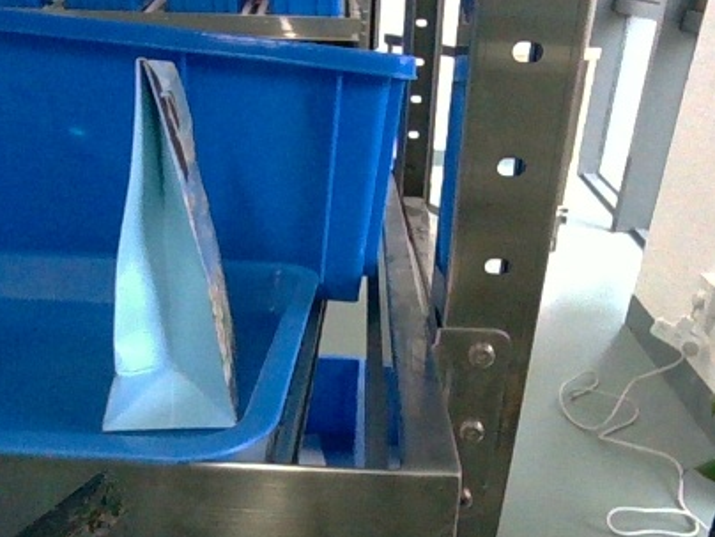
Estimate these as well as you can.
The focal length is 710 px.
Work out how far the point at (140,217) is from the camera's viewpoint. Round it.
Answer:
Around 11 in.
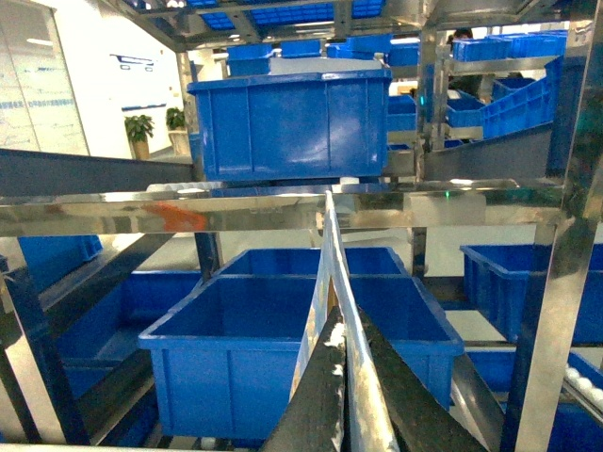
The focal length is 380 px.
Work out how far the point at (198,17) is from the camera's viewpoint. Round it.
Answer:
Around 36 in.
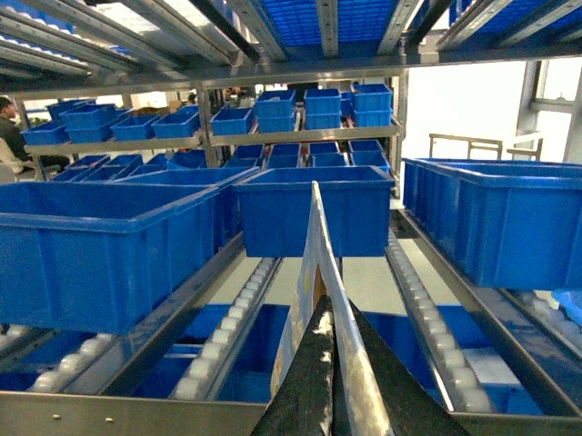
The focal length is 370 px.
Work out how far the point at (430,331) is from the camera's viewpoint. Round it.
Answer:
Around 20 in.
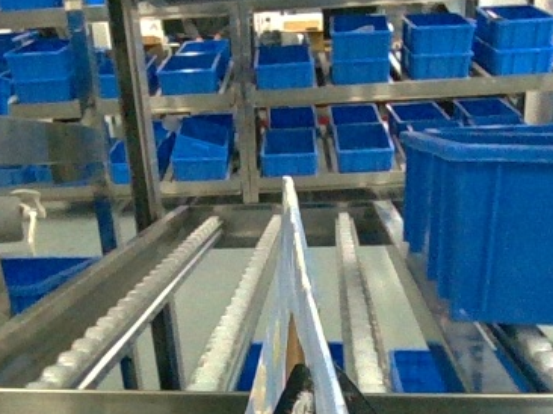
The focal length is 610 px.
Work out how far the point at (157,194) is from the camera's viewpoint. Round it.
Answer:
Around 48 in.
